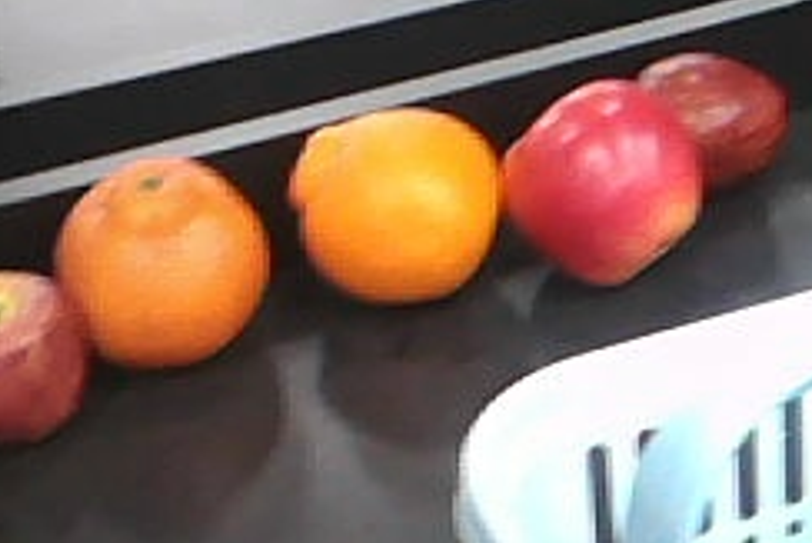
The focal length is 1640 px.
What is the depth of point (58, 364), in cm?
69.2
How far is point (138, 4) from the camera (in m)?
1.118
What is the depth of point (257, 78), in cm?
89.0
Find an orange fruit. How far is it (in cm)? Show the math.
Position in the image: (161, 251)
Edges: (117, 172), (214, 350)
Size in pixels = √((214 - 117)² + (350 - 172)²) = 203 px
Real size ≈ 8.9 cm
Distance from the camera = focal length · real size / size in pixels = 1640 · 8.9 / 203 = 71.9 cm
